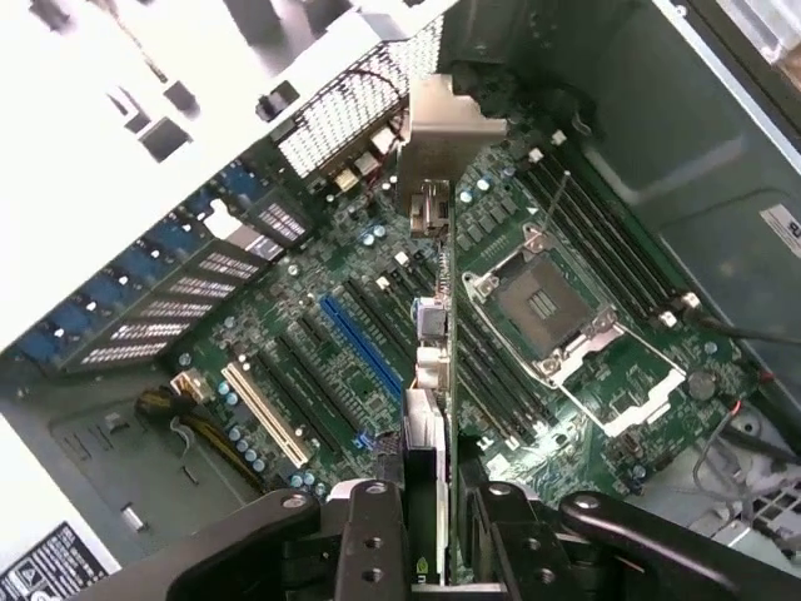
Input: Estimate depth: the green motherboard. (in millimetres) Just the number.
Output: 341
